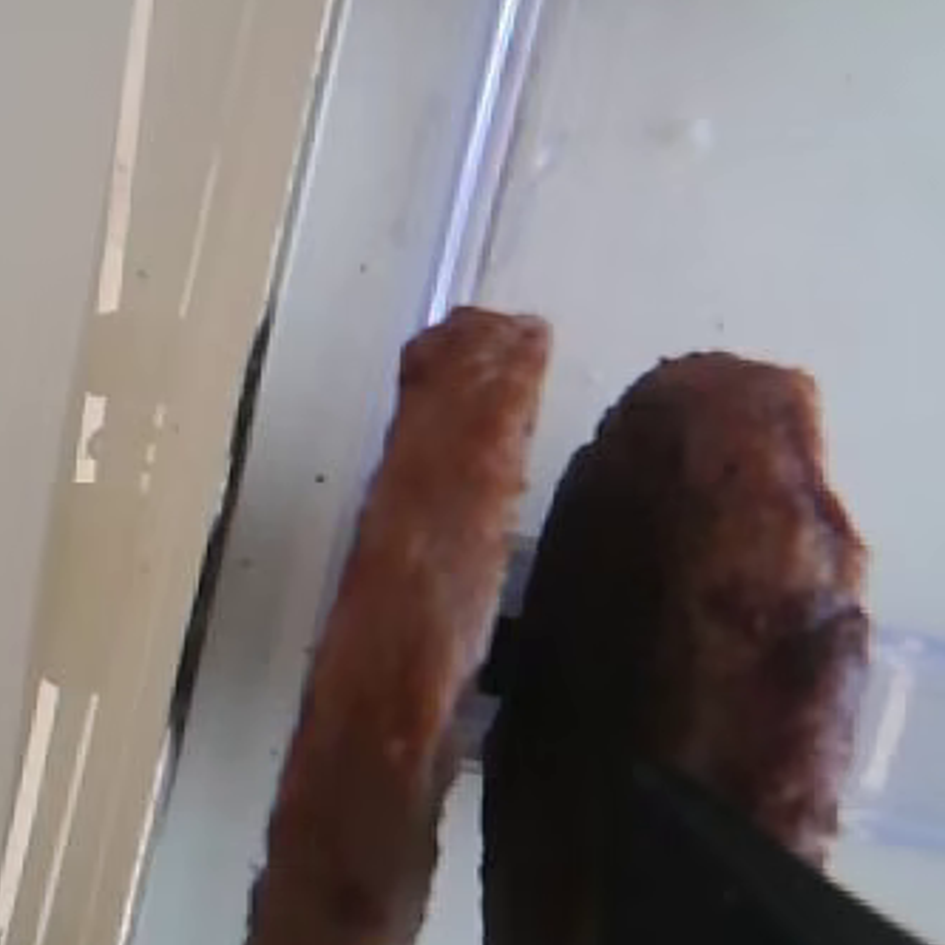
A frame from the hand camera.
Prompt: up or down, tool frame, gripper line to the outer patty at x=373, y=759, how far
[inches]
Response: 0.4 inches up

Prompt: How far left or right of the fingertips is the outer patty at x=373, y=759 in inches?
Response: 0.3 inches to the right

